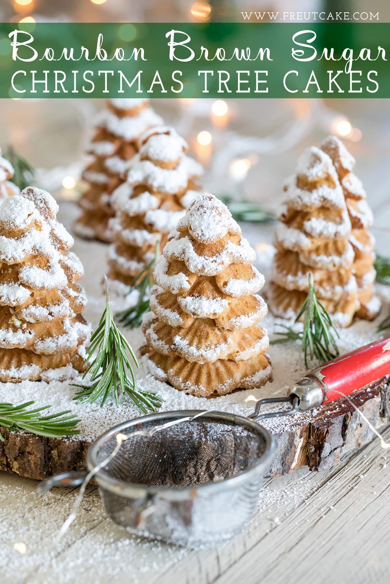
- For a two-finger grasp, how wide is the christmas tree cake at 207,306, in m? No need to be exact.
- That'd be about 0.05 m.
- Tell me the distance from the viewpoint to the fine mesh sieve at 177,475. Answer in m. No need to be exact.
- Looks like 0.45 m.
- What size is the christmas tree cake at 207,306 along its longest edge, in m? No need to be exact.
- My estimate is 0.09 m.
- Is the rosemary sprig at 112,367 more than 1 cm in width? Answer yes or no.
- yes
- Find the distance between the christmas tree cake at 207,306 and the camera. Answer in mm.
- Its depth is about 463 mm.
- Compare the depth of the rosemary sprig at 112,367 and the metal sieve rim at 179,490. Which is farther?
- Probably the rosemary sprig.
